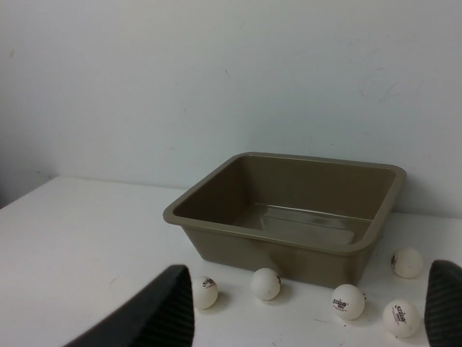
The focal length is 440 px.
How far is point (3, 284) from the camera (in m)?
0.67
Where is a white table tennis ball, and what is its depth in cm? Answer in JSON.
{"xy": [348, 298], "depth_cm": 50.6}
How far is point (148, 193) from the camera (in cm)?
88.5
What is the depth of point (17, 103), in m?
0.95
